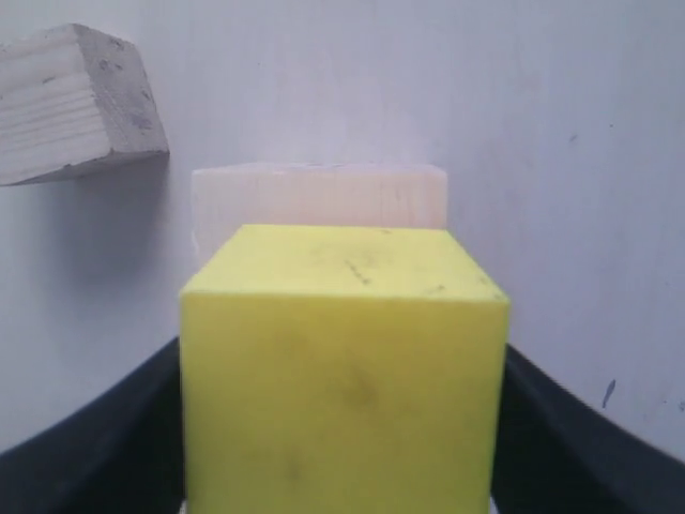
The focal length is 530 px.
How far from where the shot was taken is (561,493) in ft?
0.23

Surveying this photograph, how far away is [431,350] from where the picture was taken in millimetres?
89

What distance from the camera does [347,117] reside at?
23.0 centimetres

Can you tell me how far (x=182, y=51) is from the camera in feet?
0.76

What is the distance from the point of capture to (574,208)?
227 millimetres

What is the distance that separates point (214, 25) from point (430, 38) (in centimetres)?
9.3

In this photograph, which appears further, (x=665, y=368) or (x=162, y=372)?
(x=665, y=368)

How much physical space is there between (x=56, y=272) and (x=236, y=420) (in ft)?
0.67

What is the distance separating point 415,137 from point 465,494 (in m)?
0.16

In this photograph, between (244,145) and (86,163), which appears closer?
(86,163)

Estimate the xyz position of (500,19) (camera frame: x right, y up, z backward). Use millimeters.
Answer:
(65, 87, -217)

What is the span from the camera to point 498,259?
233mm

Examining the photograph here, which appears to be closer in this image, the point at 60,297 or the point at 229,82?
the point at 229,82

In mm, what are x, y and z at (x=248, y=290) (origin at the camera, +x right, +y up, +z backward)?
(-16, -10, -89)

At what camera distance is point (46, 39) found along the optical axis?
18.8 cm

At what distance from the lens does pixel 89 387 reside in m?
0.26

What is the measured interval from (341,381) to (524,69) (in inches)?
6.97
